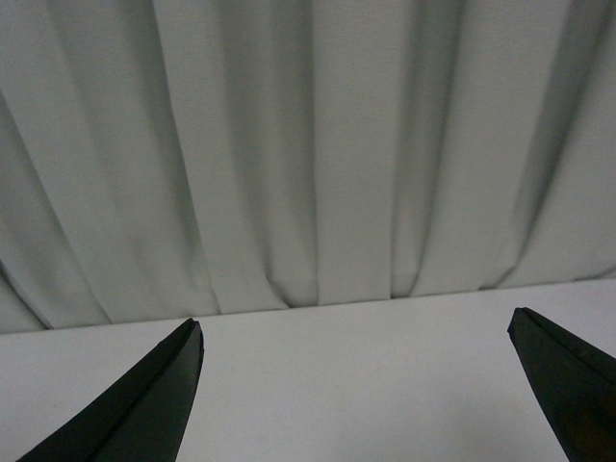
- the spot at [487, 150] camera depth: 14 inches
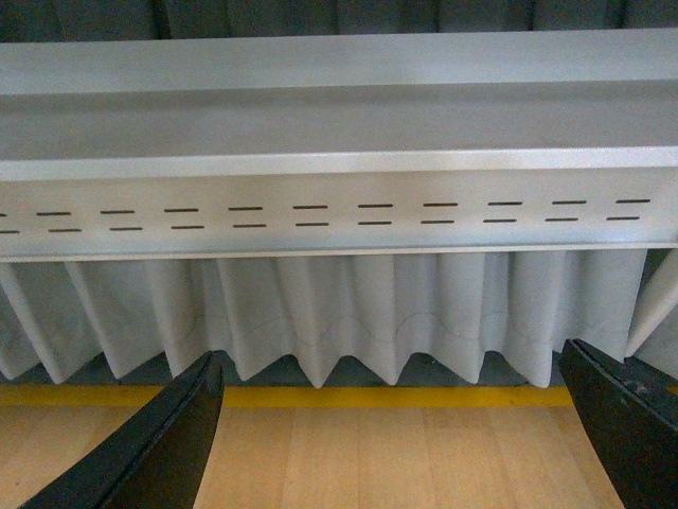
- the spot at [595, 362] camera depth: 3 inches
